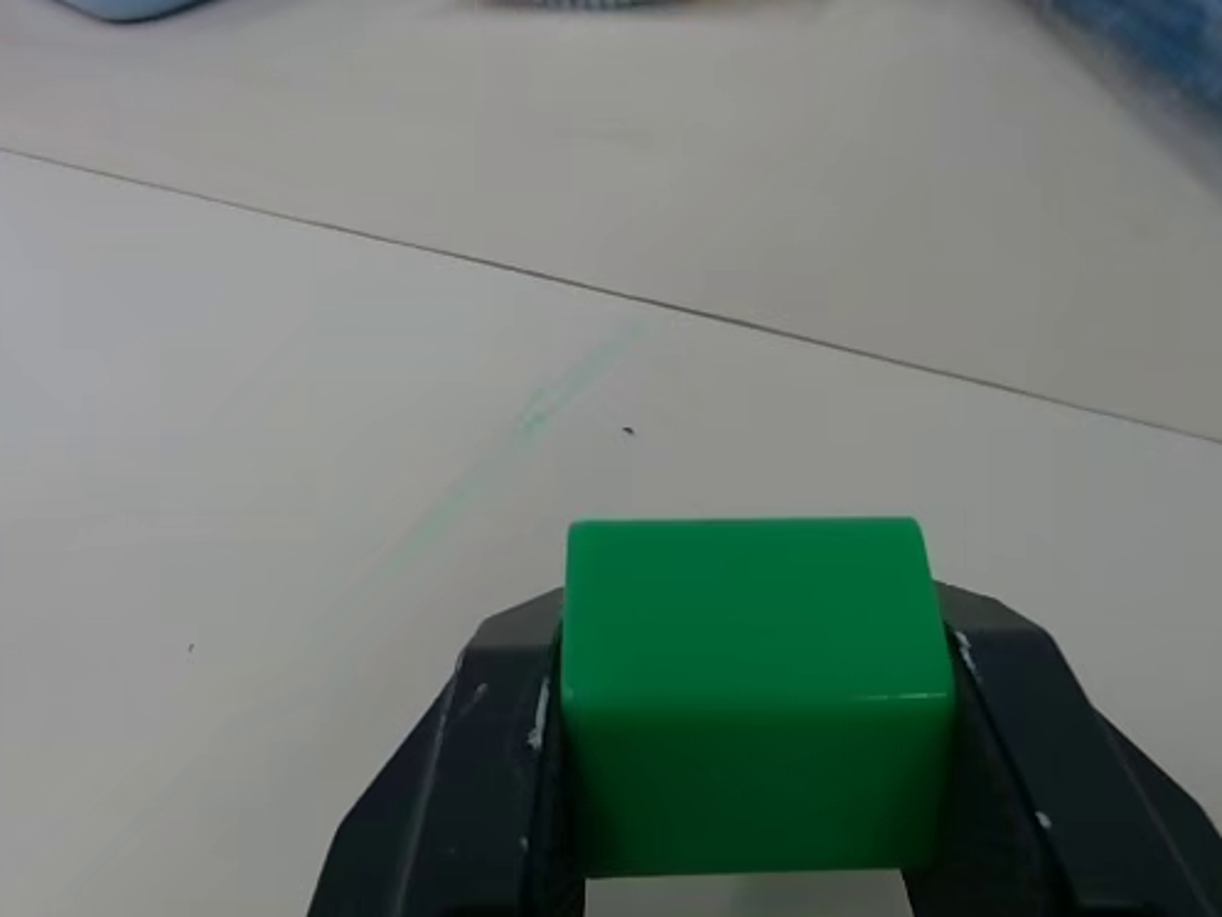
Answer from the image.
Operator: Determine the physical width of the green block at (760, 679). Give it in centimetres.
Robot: 2.8 cm
